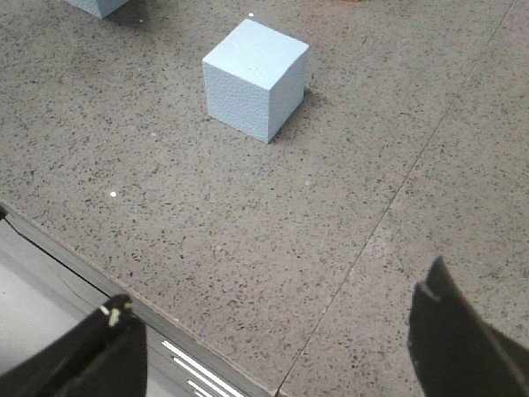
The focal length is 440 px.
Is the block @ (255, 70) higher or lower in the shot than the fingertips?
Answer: Higher.
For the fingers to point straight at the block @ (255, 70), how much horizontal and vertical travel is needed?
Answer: Left by 1.2 centimeters, then up by 4.9 centimeters.
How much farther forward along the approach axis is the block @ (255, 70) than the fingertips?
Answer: 23.6 centimeters.
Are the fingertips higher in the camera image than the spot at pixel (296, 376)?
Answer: Yes.
